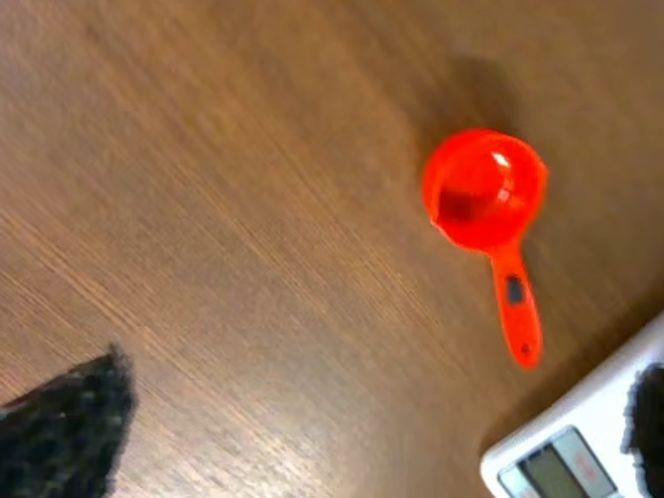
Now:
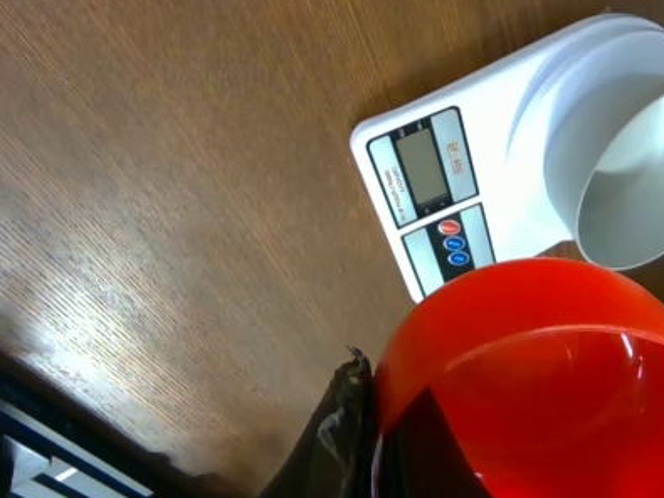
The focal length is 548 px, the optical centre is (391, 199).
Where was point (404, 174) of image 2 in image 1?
[537, 492]
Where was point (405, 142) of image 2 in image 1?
[532, 465]
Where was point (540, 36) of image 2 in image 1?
[636, 328]
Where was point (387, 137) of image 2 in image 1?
[515, 468]
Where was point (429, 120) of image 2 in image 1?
[550, 443]
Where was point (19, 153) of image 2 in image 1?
out of view
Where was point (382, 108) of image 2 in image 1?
[502, 434]
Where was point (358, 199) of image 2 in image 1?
out of view
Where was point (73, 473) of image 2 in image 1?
out of view
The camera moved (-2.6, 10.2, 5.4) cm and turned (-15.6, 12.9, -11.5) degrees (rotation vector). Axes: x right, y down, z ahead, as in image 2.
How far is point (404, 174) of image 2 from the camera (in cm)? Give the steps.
Match in image 1: (537, 492)
Lens distortion: small
With the camera's turn undone = (537, 492) rotated by (15.6, -12.9, 11.5) degrees = (363, 325)
Shift in y = 325 − 174 = 151 px
Pixels from centre = 325 − 199 = 126 px
Depth = (focal length × move down − pixels from centre × move ahead) / shift = (548 × 10.2 − 126 × 5.4) / 151 = (5589.6 − 680.4) / 151 = 4909.2 / 151 = 32.5 cm
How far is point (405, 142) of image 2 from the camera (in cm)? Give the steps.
Match in image 1: (532, 465)
Lens distortion: small
With the camera's turn undone = (532, 465) rotated by (15.6, -12.9, 11.5) degrees = (364, 303)
Shift in y = 303 − 142 = 161 px
Pixels from centre = 303 − 199 = 104 px
Depth = (focal length × move down − pixels from centre × move ahead) / shift = (548 × 10.2 − 104 × 5.4) / 161 = (5589.6 − 561.6) / 161 = 5028 / 161 = 31.2 cm
